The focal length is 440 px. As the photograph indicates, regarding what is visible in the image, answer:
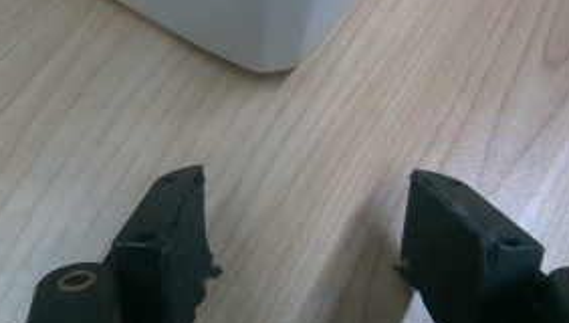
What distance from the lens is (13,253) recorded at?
0.102 metres

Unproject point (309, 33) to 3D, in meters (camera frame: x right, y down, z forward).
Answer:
(0.006, -0.031, 0.109)

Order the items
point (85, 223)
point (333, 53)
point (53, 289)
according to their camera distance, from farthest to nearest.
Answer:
point (333, 53) > point (85, 223) > point (53, 289)

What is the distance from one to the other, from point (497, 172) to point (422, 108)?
0.026 m

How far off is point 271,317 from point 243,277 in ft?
0.038

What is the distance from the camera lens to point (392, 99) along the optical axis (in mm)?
126

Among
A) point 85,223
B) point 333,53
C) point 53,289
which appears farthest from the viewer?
point 333,53

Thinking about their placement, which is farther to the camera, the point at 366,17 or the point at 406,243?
the point at 366,17

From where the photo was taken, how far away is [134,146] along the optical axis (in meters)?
0.115

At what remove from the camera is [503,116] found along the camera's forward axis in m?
0.127

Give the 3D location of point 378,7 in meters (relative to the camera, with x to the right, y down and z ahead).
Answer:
(0.029, -0.047, 0.140)

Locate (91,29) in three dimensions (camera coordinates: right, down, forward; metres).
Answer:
(-0.057, -0.039, 0.129)

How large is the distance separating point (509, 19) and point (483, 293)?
10.5 centimetres

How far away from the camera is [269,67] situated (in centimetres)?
11.7

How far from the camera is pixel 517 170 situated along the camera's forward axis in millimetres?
121

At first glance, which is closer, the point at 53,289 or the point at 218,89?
the point at 53,289

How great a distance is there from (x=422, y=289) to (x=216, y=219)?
0.166ft

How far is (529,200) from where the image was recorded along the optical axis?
11.7 centimetres

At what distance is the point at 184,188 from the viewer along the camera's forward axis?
8.3 centimetres

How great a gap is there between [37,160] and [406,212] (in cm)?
9.4

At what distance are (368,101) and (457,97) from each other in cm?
2.6

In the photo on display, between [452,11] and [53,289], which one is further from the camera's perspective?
[452,11]

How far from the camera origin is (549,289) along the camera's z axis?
0.214 feet
